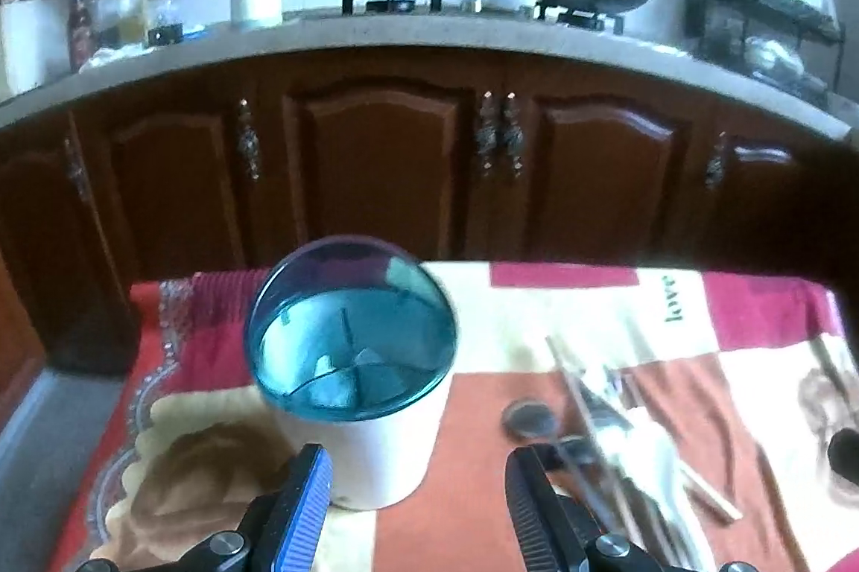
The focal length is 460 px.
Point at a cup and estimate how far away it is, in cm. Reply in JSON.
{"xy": [349, 331], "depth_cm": 30.7}
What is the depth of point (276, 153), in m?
0.71
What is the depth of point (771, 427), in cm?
34.0
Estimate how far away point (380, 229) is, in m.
0.81
